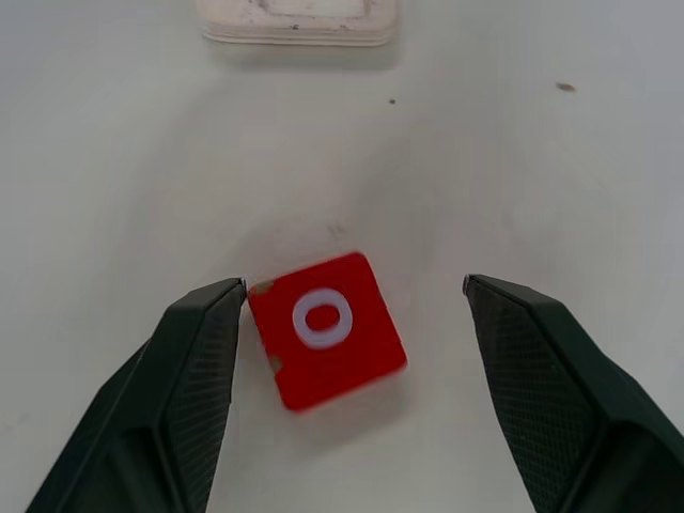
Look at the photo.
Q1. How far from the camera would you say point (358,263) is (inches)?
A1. ~4.2 inches

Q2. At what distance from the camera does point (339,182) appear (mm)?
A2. ~133 millimetres

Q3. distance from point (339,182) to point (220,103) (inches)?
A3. ~1.8 inches

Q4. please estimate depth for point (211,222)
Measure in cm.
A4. ~12.5 centimetres

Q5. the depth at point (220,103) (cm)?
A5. ~13.6 centimetres

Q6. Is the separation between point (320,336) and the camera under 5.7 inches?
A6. yes

